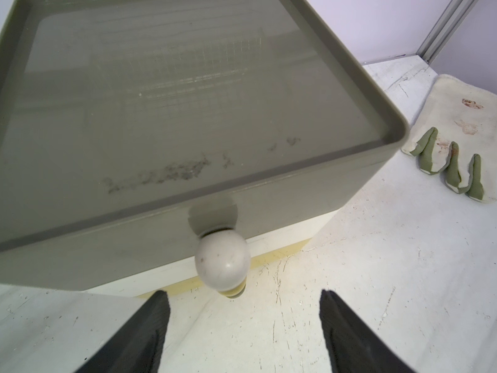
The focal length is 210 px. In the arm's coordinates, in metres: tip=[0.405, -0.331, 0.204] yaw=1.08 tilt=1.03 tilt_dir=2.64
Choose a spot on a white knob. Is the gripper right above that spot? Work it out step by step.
White knob: pixel (223, 263)
Going straight down, the gripper lands at: (243, 315)
Offset right in the picture ~ -0.012 m
Offset up in the picture ~ 0.015 m
Picture right, in the arm's axes = (cos(yaw), sin(yaw)) = (cos(1.08), sin(1.08)) = (0.471, 0.882)
Picture up, in the arm's axes = (-sin(yaw), cos(yaw)) = (-0.882, 0.471)
Move = offset right * picture right + offset up * picture up = -0.012 * (0.471, 0.882) + 0.015 * (-0.882, 0.471) = (-0.019, -0.004) m
New position = tip + move = (0.405, -0.331) + (-0.019, -0.004) = (0.386, -0.335) m
Distance to move = sqrt((-0.019)**2 + (-0.004)**2) = 0.019 m
Lined up (within 0.02 m)? 0.019 < 0.02, so yes
